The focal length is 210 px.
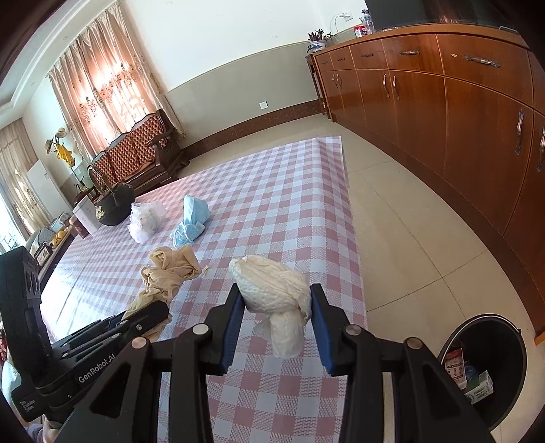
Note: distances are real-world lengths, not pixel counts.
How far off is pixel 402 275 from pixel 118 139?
3.26 metres

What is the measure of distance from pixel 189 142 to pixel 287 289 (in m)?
2.82

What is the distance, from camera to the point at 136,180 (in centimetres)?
190.8

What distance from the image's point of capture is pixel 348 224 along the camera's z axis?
23.9 cm

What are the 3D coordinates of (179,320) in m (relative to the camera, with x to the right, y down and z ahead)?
(-0.095, 0.097, 0.180)

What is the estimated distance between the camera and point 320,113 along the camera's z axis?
2335 mm

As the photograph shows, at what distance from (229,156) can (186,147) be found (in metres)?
0.85

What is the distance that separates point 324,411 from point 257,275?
0.334 feet

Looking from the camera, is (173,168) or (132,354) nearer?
(132,354)

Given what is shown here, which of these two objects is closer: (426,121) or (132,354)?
(132,354)

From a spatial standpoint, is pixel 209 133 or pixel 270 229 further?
pixel 209 133

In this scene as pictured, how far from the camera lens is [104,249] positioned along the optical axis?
0.41 meters

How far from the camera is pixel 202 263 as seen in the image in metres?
0.23

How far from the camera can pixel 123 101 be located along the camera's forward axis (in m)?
1.90

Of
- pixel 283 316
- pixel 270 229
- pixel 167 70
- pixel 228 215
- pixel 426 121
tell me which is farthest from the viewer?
pixel 167 70

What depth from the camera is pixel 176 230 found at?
0.27m

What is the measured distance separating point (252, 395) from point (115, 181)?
319.0 centimetres

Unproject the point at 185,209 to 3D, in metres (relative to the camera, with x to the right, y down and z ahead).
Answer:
(-0.117, -0.017, 0.267)

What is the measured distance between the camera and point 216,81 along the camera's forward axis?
2.02m

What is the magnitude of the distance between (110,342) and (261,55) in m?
2.67

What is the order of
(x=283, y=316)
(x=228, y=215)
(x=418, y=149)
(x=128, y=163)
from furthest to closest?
1. (x=128, y=163)
2. (x=418, y=149)
3. (x=228, y=215)
4. (x=283, y=316)

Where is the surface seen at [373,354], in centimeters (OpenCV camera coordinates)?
(3.5, 4.5, 5.6)

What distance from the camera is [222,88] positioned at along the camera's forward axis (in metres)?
2.09
